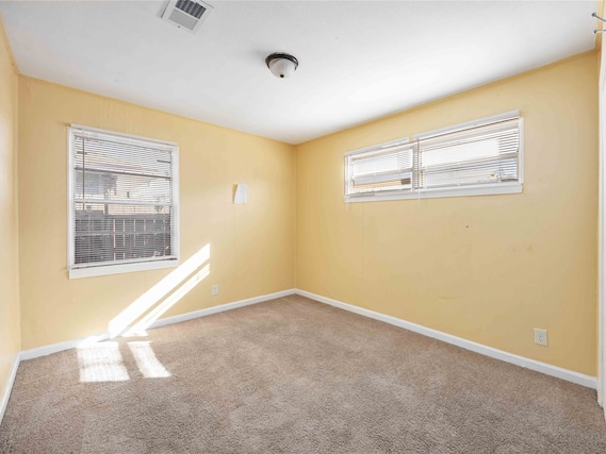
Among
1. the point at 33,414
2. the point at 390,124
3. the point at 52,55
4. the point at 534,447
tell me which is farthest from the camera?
the point at 390,124

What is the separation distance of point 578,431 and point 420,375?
949mm

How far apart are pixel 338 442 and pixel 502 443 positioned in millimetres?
924

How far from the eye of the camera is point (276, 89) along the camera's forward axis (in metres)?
2.79

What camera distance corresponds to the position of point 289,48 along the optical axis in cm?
212

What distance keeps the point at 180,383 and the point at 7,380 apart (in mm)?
1190

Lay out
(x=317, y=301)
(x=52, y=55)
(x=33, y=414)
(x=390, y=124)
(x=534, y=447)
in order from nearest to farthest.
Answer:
(x=534, y=447)
(x=33, y=414)
(x=52, y=55)
(x=390, y=124)
(x=317, y=301)

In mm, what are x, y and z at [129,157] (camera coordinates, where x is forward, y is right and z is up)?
(3300, -1910, 766)

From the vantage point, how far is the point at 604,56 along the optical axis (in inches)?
63.1

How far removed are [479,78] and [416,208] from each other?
1330 mm

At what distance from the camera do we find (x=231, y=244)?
13.5ft

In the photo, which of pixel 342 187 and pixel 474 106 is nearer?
pixel 474 106

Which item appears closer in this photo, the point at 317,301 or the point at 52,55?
the point at 52,55

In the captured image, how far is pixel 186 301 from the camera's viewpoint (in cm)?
370

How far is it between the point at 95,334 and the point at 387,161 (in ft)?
12.1

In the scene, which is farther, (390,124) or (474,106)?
(390,124)

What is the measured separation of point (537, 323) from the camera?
230 centimetres

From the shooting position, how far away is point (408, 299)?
3.23m

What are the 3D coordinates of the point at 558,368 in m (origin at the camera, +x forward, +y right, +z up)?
(2.19, 2.02, -1.12)

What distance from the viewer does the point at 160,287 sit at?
11.5 ft

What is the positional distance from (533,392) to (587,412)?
11.3 inches

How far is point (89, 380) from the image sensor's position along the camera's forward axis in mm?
2359

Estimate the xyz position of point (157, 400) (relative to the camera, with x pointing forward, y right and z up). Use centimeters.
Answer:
(207, -101, -121)
